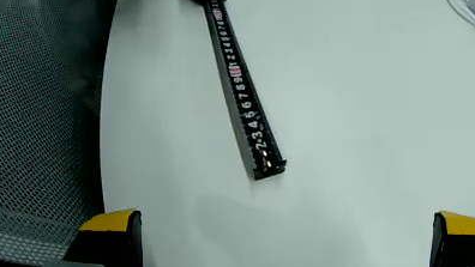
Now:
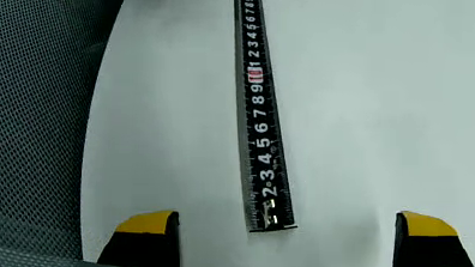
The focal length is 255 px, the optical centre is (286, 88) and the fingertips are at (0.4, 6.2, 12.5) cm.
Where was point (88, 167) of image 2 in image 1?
[106, 173]
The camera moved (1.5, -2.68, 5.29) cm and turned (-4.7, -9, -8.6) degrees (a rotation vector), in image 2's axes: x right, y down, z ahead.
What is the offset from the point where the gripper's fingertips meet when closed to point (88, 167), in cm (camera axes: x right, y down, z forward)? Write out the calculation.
Same point in image 1: (106, 173)
Lens distortion: too large to triangulate
Estimated depth ≈ 14.3 cm
Right of the camera ≈ -15.1 cm
Down from the camera ≈ 6.0 cm
Offset = (right, down, depth) − fingertips = (-15.1, 6.0, 14.3) − (0.4, 6.2, 12.5) = (-15.5, -0.2, 1.8) cm
Is that point where the fingertips would close? no
